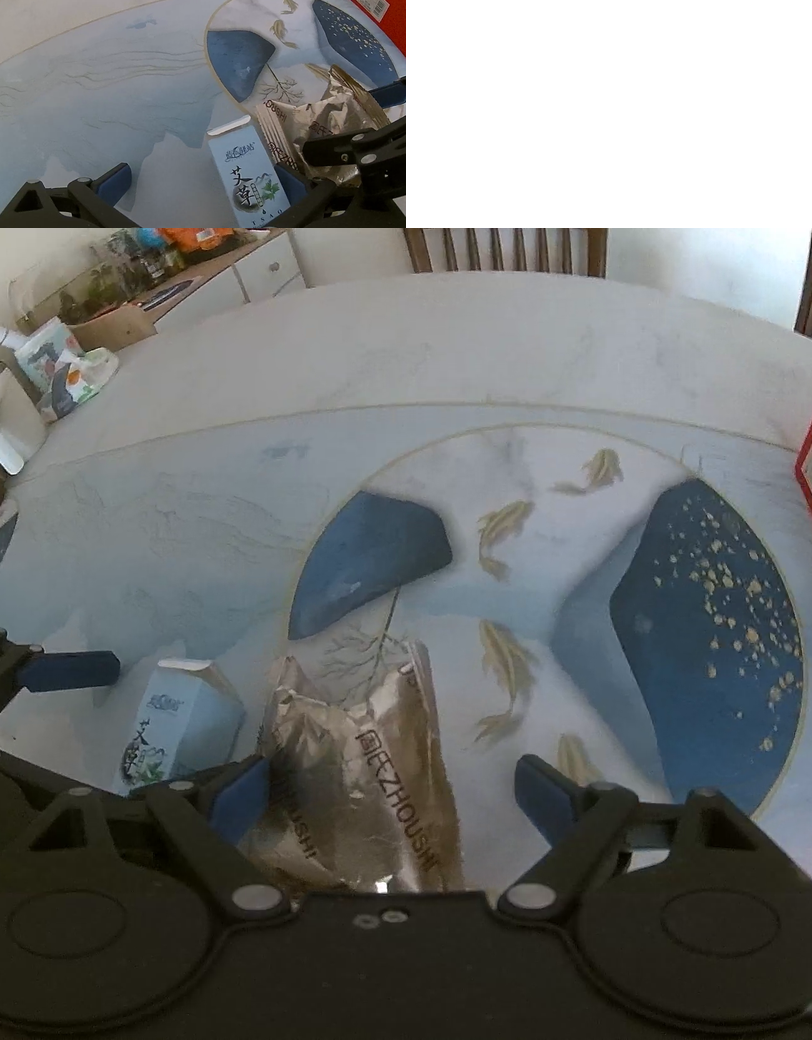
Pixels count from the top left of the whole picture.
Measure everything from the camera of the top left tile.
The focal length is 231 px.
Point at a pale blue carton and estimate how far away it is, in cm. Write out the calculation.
Pixel: (245, 176)
Opposite edges: (224, 189), (274, 168)
Span in the image = √((274 - 224)² + (189 - 168)²) = 54 px
Physical span ≈ 3.1 cm
Depth = focal length × physical span / span in the image = 231 × 3.1 / 54 = 13.3 cm
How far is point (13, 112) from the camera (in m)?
0.184
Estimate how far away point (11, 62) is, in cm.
22.2
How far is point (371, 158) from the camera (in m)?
0.070
